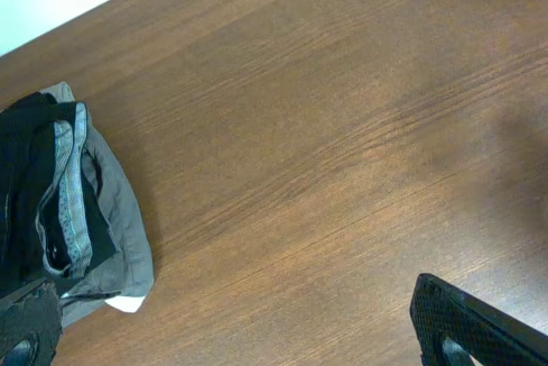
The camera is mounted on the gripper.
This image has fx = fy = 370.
Would moving the gripper 500 millimeters in its pointing direction leave it still before the grey garment @ (122, 244)?

No.

If you want to line up with the grey garment @ (122, 244), is it a left or a right move?

Left.

